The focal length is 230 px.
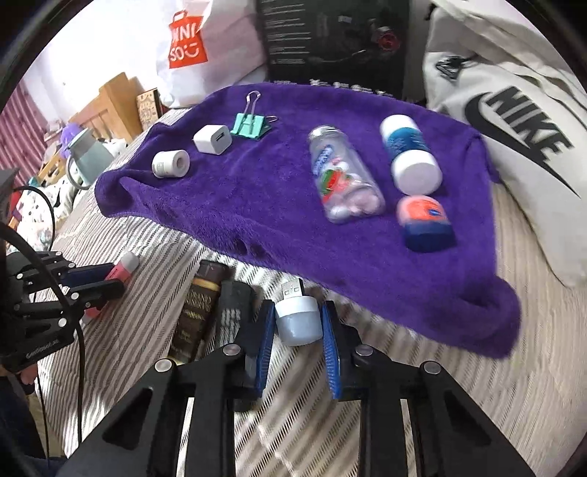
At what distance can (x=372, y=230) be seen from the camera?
0.470ft

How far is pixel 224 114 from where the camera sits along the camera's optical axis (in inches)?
9.74

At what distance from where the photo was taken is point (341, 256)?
101 mm

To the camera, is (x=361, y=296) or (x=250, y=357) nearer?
(x=250, y=357)

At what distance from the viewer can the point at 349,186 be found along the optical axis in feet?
0.408

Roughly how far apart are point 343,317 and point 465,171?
6.33 inches

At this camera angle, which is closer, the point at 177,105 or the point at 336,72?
the point at 336,72

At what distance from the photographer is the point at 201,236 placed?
0.140 m

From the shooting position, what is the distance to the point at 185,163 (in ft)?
0.638

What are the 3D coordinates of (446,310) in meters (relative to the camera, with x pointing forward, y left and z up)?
(0.083, -0.066, -0.027)

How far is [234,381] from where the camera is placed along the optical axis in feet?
0.214

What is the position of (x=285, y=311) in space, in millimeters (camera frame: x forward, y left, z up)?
(106, 6, -30)

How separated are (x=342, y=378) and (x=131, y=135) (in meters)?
0.943

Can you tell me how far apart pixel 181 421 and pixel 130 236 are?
18.9cm

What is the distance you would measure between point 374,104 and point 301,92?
8.7 centimetres

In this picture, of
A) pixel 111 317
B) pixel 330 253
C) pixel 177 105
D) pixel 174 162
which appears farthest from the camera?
pixel 177 105

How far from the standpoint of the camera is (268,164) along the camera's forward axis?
0.617ft

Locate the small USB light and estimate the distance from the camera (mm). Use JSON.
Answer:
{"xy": [296, 315], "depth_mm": 103}
